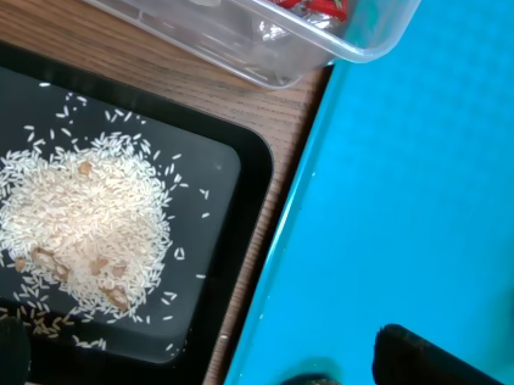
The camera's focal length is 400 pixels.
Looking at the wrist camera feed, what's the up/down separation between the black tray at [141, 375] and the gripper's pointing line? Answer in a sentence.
The gripper's vertical error to the black tray at [141, 375], expressed in its own frame, is 15.9 centimeters down.
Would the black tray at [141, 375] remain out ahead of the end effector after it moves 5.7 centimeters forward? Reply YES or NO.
YES
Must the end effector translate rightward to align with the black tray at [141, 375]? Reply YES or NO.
NO
